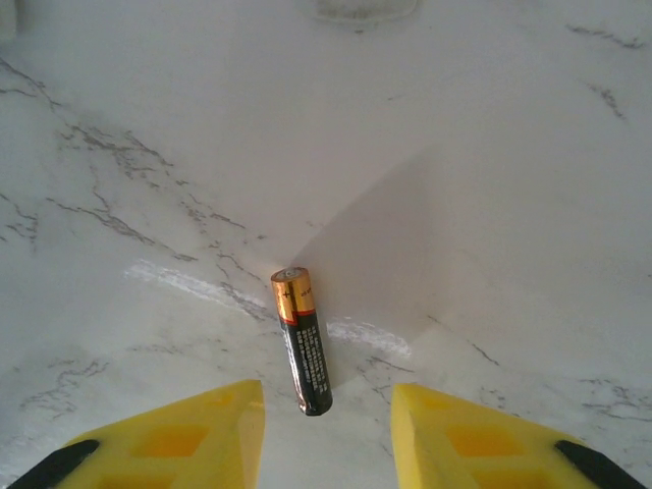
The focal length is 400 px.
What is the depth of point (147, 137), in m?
0.107
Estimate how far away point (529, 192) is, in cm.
9.9
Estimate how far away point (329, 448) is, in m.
0.130
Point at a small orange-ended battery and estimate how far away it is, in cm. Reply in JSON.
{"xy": [290, 282], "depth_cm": 10.4}
